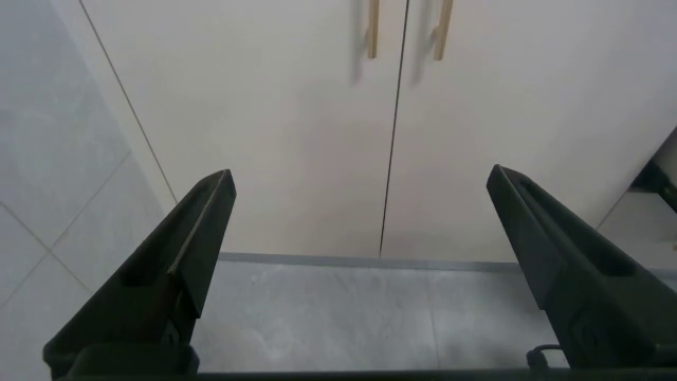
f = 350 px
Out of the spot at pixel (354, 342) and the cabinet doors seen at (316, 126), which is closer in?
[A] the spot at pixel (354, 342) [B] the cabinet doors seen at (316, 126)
B

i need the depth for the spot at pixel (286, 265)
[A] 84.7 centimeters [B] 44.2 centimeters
A

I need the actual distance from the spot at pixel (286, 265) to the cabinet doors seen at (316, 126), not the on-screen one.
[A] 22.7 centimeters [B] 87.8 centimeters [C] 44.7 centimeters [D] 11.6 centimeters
C

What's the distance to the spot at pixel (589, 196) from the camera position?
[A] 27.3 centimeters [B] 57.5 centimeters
B

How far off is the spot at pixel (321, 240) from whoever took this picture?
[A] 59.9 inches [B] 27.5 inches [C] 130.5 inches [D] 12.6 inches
B

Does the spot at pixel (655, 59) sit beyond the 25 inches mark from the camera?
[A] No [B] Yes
A

